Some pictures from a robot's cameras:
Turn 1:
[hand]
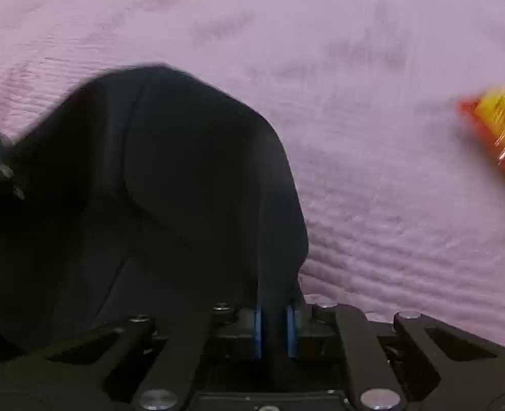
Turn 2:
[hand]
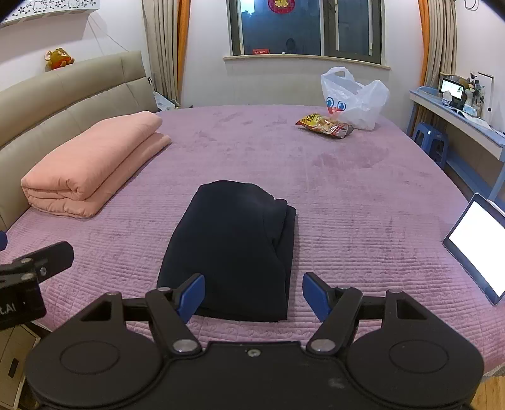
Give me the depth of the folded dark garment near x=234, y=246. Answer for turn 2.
42.5 cm
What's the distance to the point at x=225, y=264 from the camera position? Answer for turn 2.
40.5 cm
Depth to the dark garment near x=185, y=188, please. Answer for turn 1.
16.1 cm
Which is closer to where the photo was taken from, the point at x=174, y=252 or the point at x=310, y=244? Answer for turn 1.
The point at x=174, y=252
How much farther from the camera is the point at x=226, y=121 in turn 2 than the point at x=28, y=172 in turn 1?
113.2 cm
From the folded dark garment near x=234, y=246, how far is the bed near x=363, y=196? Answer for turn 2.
43.6 cm
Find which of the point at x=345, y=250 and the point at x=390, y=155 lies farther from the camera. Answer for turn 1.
The point at x=390, y=155
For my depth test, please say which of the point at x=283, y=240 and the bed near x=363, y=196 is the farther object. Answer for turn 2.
The bed near x=363, y=196
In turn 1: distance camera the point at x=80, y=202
17.3 cm
